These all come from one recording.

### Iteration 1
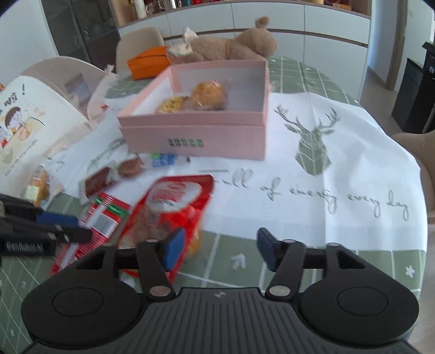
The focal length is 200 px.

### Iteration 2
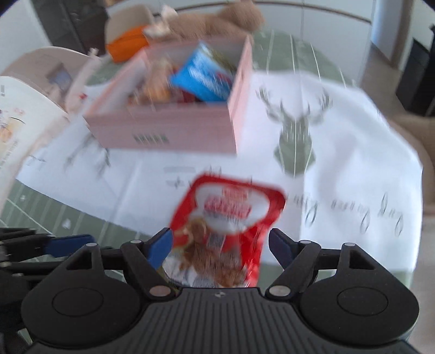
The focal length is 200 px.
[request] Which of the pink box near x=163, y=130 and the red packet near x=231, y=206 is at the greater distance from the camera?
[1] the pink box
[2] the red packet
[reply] 1
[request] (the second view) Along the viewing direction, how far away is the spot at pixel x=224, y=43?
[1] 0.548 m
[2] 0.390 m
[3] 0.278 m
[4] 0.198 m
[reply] 3
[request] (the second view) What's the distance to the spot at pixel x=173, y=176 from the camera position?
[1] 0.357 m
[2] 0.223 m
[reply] 2
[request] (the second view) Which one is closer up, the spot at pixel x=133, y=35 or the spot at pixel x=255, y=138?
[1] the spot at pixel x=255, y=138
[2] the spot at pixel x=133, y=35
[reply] 1
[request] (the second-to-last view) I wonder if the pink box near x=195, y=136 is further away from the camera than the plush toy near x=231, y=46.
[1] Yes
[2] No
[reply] 2
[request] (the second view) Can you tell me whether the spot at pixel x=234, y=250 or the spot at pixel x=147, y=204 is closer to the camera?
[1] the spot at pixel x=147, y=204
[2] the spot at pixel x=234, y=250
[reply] 2
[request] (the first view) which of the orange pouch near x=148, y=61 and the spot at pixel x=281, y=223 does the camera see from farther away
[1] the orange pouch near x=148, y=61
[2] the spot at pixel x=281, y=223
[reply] 1
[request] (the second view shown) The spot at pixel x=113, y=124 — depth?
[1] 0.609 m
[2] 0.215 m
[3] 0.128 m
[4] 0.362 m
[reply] 2
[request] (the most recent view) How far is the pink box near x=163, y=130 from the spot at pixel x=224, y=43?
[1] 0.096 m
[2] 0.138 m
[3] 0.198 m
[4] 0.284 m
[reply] 3
